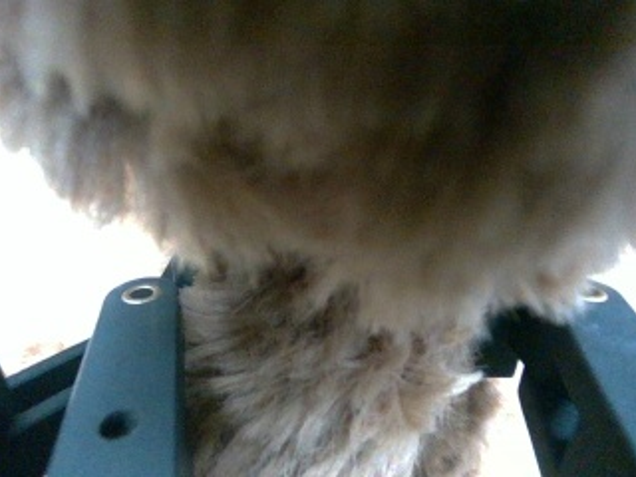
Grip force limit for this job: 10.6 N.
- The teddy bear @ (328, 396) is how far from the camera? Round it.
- 3 inches
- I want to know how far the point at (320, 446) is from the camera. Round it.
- 3 inches
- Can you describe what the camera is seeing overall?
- A fluffy brown and tan object, which looks like a soft toy, fills most of the view very close to the camera. Dark blue-grey gripper parts show at the lower left and lower right, and the background is very bright and washed out.
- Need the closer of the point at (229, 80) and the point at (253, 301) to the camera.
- the point at (229, 80)
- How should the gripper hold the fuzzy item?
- Gently, with a light squeeze.
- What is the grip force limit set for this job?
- 10.6 N
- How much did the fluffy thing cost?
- I can't tell from the photo.
